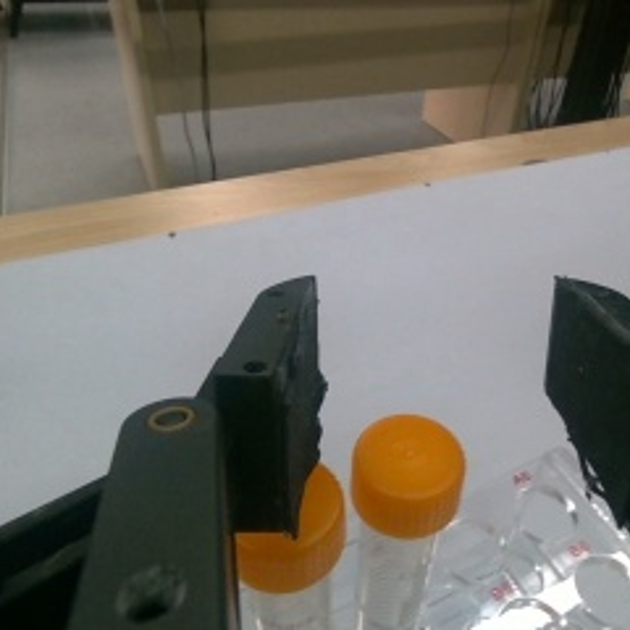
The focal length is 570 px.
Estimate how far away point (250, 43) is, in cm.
141.9
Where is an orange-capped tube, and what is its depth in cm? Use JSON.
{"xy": [408, 463], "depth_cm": 10.3}
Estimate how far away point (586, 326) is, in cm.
9.7
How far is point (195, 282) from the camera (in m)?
0.34
